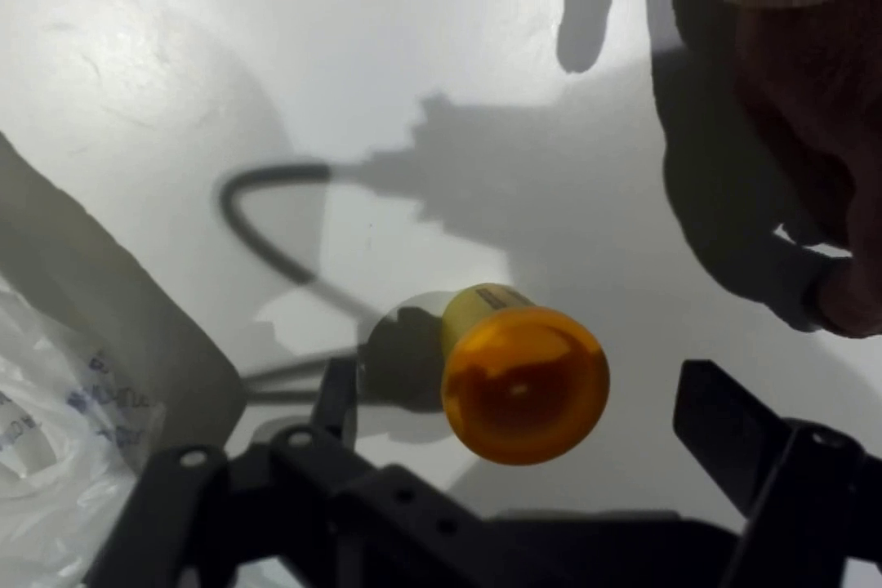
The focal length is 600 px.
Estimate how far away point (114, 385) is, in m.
0.173
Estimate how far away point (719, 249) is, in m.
0.231
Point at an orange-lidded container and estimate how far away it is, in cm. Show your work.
Position in the image: (524, 386)
Edge pixels: (443, 374), (608, 374)
Size in pixels = 608 - 443 = 165 px
True size ≈ 4.9 cm
Depth = focal length · true size / size in pixels = 600 · 4.9 / 165 = 17.8 cm
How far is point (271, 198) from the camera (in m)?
0.209
